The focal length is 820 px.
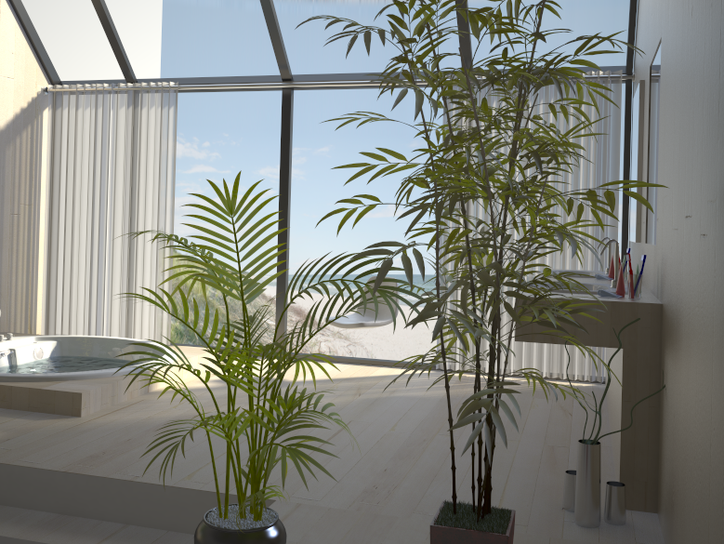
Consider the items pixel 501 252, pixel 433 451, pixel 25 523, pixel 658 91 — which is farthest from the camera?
pixel 433 451

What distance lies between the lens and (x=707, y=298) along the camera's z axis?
1962 mm

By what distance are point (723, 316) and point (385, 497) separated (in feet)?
5.85

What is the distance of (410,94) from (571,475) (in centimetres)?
1376

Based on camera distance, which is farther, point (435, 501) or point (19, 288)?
point (19, 288)

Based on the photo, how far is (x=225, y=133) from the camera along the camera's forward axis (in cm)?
1588

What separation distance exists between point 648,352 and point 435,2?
1.74 meters

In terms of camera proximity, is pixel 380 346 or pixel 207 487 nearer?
pixel 207 487

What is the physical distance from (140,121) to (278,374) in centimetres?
460

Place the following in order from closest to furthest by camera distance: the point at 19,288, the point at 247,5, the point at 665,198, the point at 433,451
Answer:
the point at 665,198
the point at 433,451
the point at 19,288
the point at 247,5

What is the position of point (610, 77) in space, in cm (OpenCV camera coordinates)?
(165, -129, 544)

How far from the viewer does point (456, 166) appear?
2148 millimetres

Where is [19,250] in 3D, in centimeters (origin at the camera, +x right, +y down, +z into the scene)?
(-271, -17, 642)

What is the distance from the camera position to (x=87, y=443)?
149 inches

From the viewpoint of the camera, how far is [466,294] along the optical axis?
184 centimetres

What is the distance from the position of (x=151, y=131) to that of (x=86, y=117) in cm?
60

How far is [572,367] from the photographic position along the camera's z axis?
562 cm

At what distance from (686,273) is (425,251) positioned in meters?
14.0

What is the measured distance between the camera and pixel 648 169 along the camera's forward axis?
4.03 meters

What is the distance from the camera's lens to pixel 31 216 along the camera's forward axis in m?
6.53

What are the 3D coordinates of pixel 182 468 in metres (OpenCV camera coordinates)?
(-0.75, 0.81, 3.47)

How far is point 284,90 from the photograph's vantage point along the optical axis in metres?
6.18
